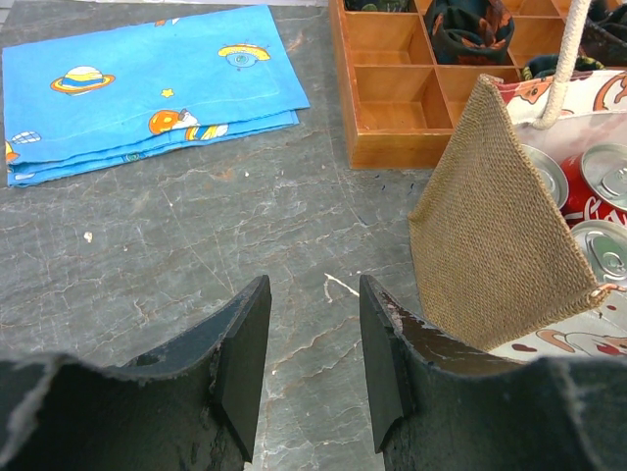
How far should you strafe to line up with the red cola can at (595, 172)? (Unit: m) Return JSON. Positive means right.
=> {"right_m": 0.174}
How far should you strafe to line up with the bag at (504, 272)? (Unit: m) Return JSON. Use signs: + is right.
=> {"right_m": 0.104}
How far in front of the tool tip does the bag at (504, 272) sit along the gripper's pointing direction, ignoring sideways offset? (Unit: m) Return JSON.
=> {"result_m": 0.037}
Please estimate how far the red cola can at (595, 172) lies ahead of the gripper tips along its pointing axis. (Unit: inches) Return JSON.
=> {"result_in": 3.8}
